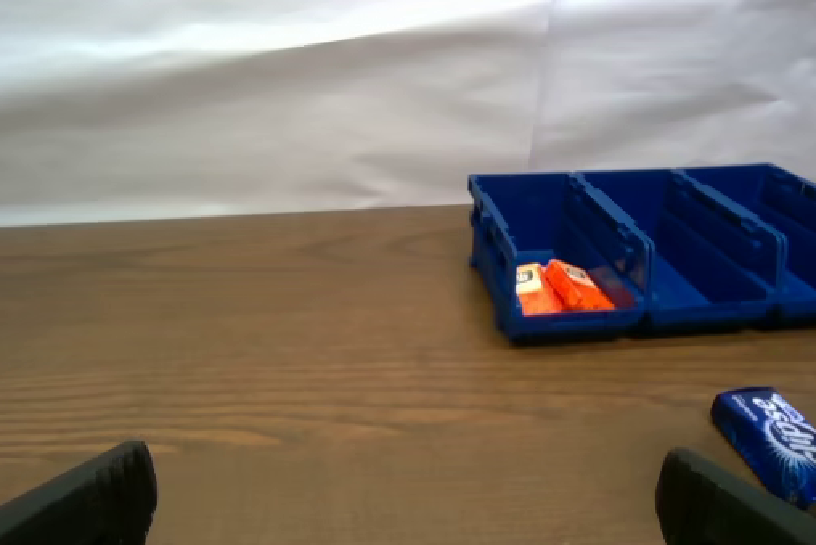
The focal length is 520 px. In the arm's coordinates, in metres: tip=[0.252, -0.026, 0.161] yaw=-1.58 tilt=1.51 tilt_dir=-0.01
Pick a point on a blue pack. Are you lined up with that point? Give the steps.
Blue pack: at (803, 471)
Going straight down, the gripper lands: below the image
Gap right in the image ~ 0.201 m
Gap up in the image ~ 0.126 m
Image right, in the arm's axes = (cos(yaw), sin(yaw)) = (cos(-1.58), sin(-1.58)) = (-0.009, -1.000)
Image up, in the arm's axes = (-sin(yaw), cos(yaw)) = (1.000, -0.009)
Move = gap right * image right + gap up * image up = 0.201 * (-0.009, -1.000) + 0.126 * (1.000, -0.009) = (0.124, -0.202) m
Goal = tip + move = (0.252, -0.026) + (0.124, -0.202) = (0.376, -0.228) m
Length of the move = sqrt(0.124**2 + (-0.202)**2) = 0.237 m
Lined up (within 0.02 m)? 0.237 >= 0.02, so no
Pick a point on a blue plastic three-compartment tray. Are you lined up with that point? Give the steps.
Blue plastic three-compartment tray: at (718, 245)
Going straight down, the gripper lands: below the image
Gap right in the image ~ 0.242 m
Gap up in the image ~ 0.327 m
Image right, in the arm's axes = (cos(yaw), sin(yaw)) = (cos(-1.58), sin(-1.58)) = (-0.009, -1.000)
Image up, in the arm's axes = (-sin(yaw), cos(yaw)) = (1.000, -0.009)
Move = gap right * image right + gap up * image up = 0.242 * (-0.009, -1.000) + 0.327 * (1.000, -0.009) = (0.325, -0.245) m
Goal = tip + move = (0.252, -0.026) + (0.325, -0.245) = (0.577, -0.271) m
Length of the move = sqrt(0.325**2 + (-0.245)**2) = 0.407 m
Lined up (within 0.02 m)? 0.407 >= 0.02, so no
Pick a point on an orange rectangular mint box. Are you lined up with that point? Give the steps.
Orange rectangular mint box: at (572, 283)
Going straight down, the gripper lands: below the image
Gap right in the image ~ 0.116 m
Gap up in the image ~ 0.281 m
Image right, in the arm's axes = (cos(yaw), sin(yaw)) = (cos(-1.58), sin(-1.58)) = (-0.009, -1.000)
Image up, in the arm's axes = (-sin(yaw), cos(yaw)) = (1.000, -0.009)
Move = gap right * image right + gap up * image up = 0.116 * (-0.009, -1.000) + 0.281 * (1.000, -0.009) = (0.280, -0.119) m
Goal = tip + move = (0.252, -0.026) + (0.280, -0.119) = (0.532, -0.145) m
Length of the move = sqrt(0.280**2 + (-0.119)**2) = 0.304 m
Lined up (within 0.02 m)? 0.304 >= 0.02, so no
